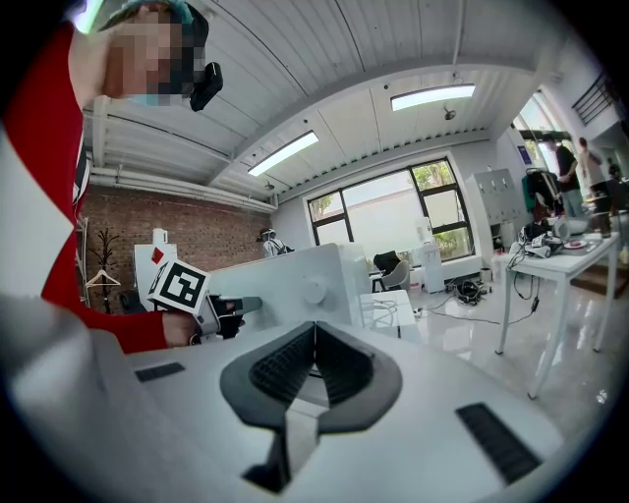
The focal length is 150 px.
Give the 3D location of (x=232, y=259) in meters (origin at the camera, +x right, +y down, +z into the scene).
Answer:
(-1.661, 0.225, 2.767)

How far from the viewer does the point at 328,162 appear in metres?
2.76

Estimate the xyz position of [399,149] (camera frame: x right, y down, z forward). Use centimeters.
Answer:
(168.5, -197.6, 241.5)

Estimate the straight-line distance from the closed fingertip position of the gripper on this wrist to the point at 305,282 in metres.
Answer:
0.13

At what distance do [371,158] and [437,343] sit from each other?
3.20 meters

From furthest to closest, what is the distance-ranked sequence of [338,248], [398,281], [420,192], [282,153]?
[420,192] → [282,153] → [398,281] → [338,248]

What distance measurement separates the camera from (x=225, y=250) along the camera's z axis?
266.5 cm

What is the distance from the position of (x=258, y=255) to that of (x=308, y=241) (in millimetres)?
1218

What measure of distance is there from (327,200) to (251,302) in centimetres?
350.5

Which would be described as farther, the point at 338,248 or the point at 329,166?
the point at 329,166

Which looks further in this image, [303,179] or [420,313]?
[303,179]

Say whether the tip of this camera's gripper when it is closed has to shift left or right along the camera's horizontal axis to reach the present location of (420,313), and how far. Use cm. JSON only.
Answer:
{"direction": "right", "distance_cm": 134.5}

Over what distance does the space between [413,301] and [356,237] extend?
5.672 ft

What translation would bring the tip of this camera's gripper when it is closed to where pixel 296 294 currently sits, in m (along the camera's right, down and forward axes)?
(-0.026, 0.027, 0.146)

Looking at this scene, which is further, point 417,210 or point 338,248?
point 417,210

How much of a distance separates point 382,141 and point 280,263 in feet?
10.23

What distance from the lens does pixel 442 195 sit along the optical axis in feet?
7.83

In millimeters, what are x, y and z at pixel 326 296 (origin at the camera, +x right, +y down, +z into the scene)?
(18, 74, 226)

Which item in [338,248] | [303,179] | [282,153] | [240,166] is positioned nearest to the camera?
[338,248]

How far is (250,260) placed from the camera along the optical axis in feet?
10.32

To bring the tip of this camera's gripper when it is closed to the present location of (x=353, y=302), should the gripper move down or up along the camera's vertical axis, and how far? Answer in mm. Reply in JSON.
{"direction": "down", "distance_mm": 37}

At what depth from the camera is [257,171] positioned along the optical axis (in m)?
2.01

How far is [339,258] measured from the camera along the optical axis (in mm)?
220

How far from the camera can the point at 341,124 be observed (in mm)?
1800

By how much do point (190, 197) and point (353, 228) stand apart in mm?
3314

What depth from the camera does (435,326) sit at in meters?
1.21

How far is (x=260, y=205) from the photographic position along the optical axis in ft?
10.82
